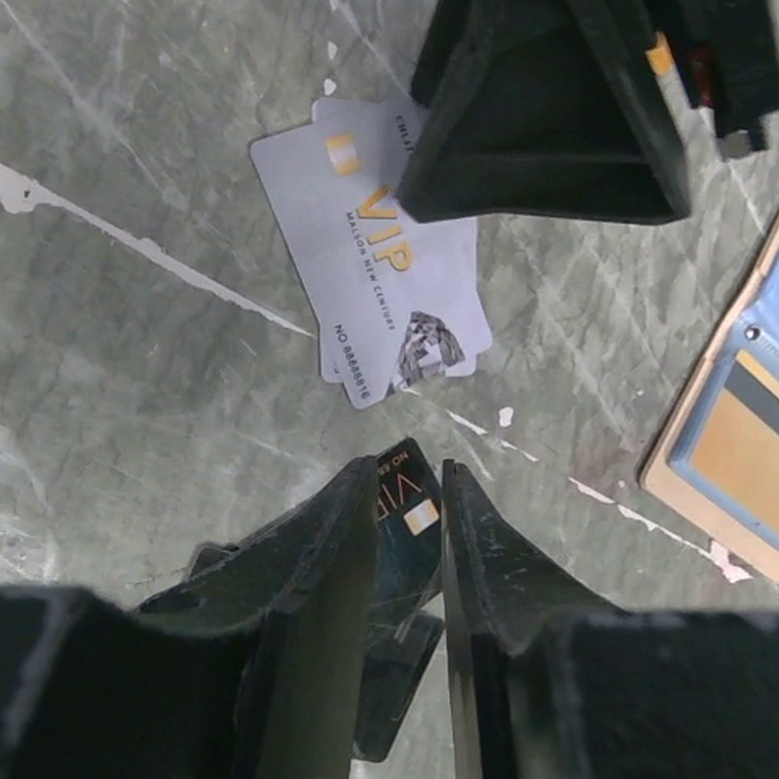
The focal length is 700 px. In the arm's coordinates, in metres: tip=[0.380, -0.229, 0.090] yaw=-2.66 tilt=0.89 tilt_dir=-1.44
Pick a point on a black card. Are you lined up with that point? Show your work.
Black card: at (419, 503)
Where the gripper would land if lowered vertically: (319, 431)
Gap right in the picture ≈ 0.035 m
Gap up in the picture ≈ -0.026 m
Picture right, in the arm's axes = (cos(yaw), sin(yaw)) = (cos(-2.66), sin(-2.66)) = (-0.886, -0.463)
Picture up, in the arm's axes = (-sin(yaw), cos(yaw)) = (0.463, -0.886)
Move = gap right × picture right + gap up × picture up = 0.035 × (-0.886, -0.463) + (-0.026) × (0.463, -0.886) = (-0.043, 0.007) m
Target = tip + move = (0.380, -0.229) + (-0.043, 0.007) = (0.337, -0.222) m
Distance to move = √((-0.043)² + 0.007²) = 0.044 m
Lined up (within 0.02 m)? 0.044 ≥ 0.02, so no
